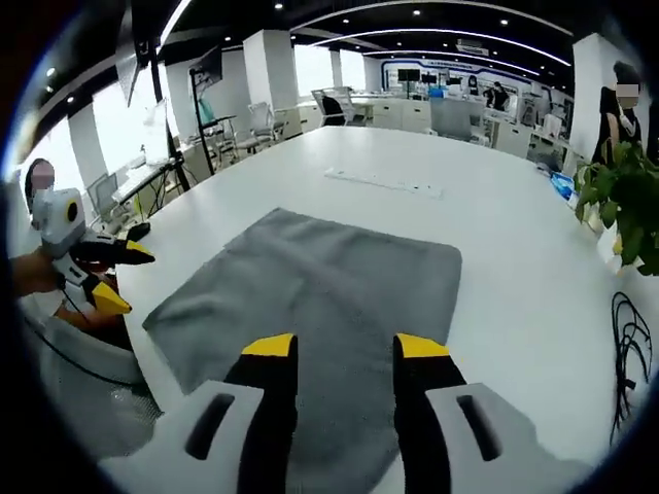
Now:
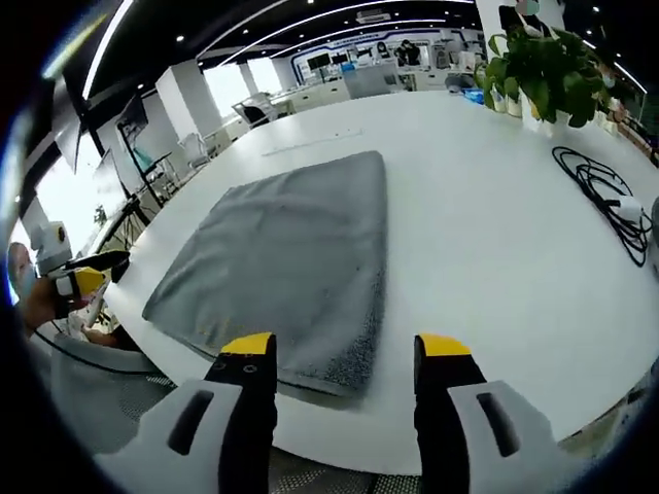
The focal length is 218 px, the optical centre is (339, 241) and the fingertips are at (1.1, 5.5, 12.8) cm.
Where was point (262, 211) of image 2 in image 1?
[303, 278]
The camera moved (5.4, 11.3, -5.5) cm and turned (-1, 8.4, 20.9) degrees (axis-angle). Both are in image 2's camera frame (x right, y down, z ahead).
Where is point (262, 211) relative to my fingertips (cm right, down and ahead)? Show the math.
Match in image 1: (303, 278)
Lens distortion: small
Without the rotation = (303, 278) rotated by (1, -8.4, -20.9) degrees = (286, 292)
Shift in y = 292 - 211 = 81 px
Pixels from centre = 292 - 241 = 51 px
Depth = (focal length × move down - pixels from centre × move ahead) / shift = (218 × 11.3 - 51 × (-5.5)) / 81 = (2463.4 - (-280.5)) / 81 = 2743.9 / 81 = 33.9 cm
Right of the camera ≈ -12.7 cm
Down from the camera ≈ -4.9 cm
From the fingertips = (right, down, depth) - fingertips = (-12.7, -4.9, 33.9) - (1.1, 5.5, 12.8) = (-13.8, -10.4, 21.1) cm
Between the fingers? no
